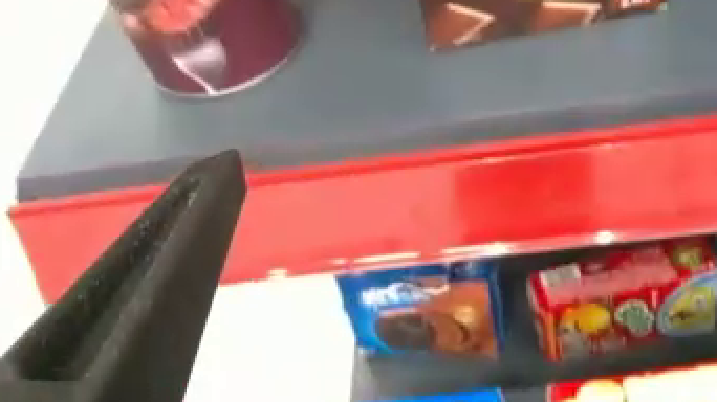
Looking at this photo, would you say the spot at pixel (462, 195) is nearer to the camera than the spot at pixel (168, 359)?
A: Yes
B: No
B
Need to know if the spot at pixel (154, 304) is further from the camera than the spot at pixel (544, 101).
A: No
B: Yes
A
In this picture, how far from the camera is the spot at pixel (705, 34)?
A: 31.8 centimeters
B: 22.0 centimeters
B
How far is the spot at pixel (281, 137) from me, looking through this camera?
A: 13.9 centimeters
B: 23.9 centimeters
B
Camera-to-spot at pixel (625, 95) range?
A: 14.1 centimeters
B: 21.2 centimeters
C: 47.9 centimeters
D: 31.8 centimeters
B
